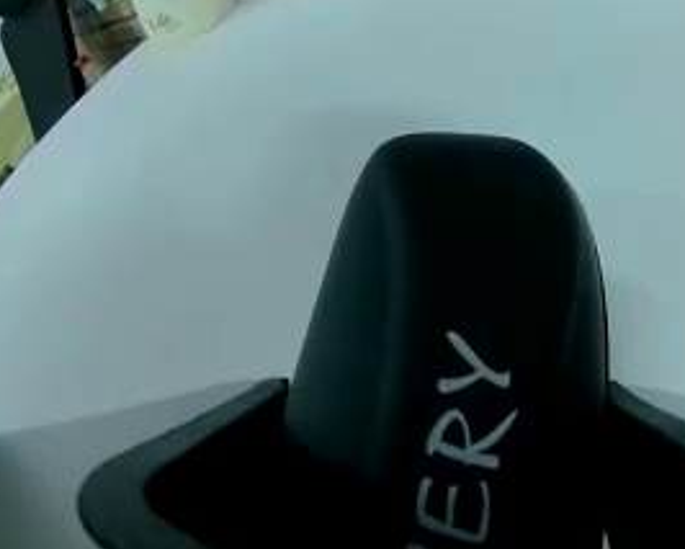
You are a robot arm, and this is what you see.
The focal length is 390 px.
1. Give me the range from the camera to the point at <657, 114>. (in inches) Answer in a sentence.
From where the picture was taken, the point at <657, 114> is about 5.1 in away.
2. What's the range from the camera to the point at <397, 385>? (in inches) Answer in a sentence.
Looking through the camera, the point at <397, 385> is about 3.6 in away.
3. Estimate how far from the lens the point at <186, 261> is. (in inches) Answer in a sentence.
Looking through the camera, the point at <186, 261> is about 8.9 in away.
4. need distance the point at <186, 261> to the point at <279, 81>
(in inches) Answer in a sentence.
The direct distance between the point at <186, 261> and the point at <279, 81> works out to 6.1 in.
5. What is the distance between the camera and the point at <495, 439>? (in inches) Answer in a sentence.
The z-distance from the camera to the point at <495, 439> is 3.2 in.
